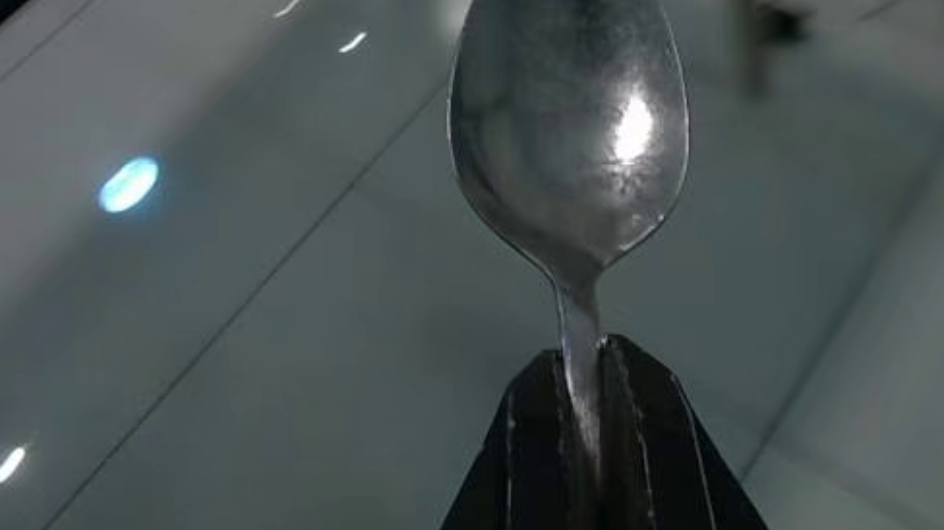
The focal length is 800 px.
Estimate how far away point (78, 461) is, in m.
0.82
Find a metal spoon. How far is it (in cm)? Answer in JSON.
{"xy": [569, 99], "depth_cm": 12.2}
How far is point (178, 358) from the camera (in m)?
0.85
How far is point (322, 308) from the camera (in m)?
0.86
